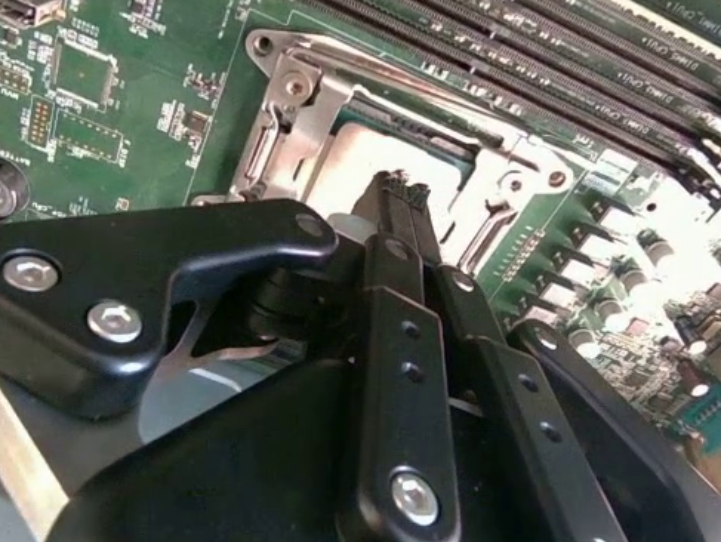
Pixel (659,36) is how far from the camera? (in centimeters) 14.9 cm or so.
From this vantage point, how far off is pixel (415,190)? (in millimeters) Roughly 159 mm from the viewpoint.
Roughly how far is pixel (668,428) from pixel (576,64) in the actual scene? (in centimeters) Roughly 15.8 cm.
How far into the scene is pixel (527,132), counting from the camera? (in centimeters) It's about 16.5 cm away.
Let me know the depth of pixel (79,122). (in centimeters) About 17.2 cm from the camera.
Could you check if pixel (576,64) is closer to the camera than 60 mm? no
